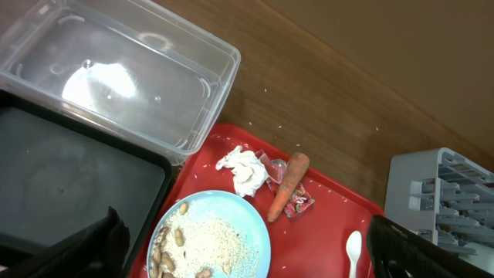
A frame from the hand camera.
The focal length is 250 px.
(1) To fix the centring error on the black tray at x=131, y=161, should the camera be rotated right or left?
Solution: left
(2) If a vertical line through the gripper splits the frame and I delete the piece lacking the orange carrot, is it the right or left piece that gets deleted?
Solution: left
